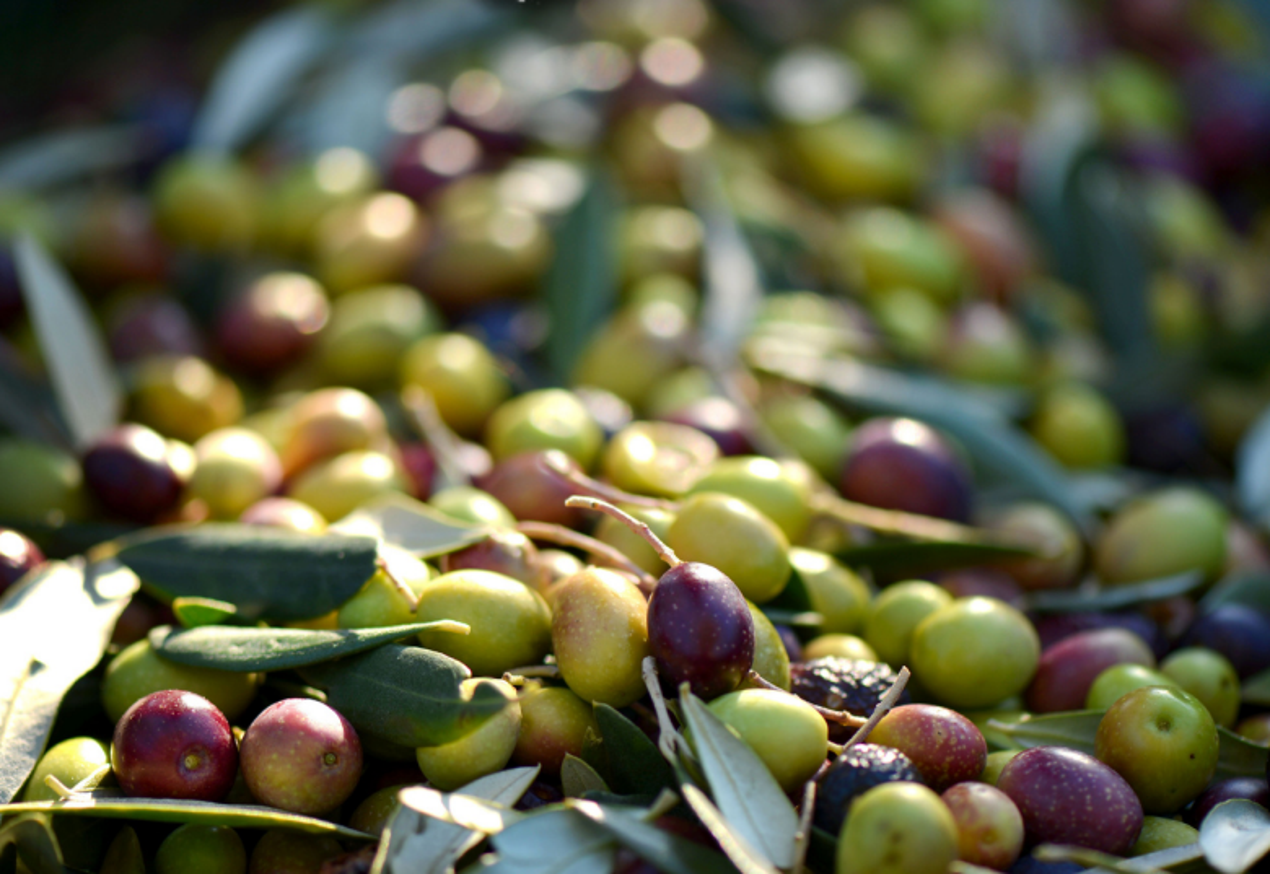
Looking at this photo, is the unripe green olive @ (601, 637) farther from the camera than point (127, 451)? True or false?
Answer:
False
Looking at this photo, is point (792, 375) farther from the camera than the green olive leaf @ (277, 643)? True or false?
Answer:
True
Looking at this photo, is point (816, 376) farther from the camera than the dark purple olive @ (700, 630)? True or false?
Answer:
True
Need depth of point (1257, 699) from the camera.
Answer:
9.5 inches
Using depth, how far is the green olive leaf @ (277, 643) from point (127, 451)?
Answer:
2.7 inches
